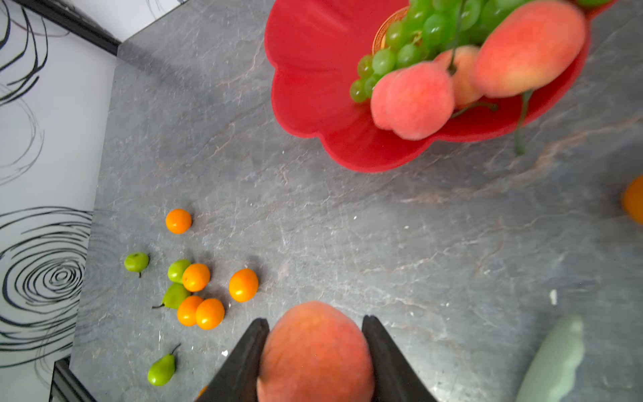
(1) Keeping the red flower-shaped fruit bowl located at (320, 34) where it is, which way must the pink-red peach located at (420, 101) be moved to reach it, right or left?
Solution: left
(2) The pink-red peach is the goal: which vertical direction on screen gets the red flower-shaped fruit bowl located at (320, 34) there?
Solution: down
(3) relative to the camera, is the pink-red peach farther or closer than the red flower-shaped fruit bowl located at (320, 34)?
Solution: closer
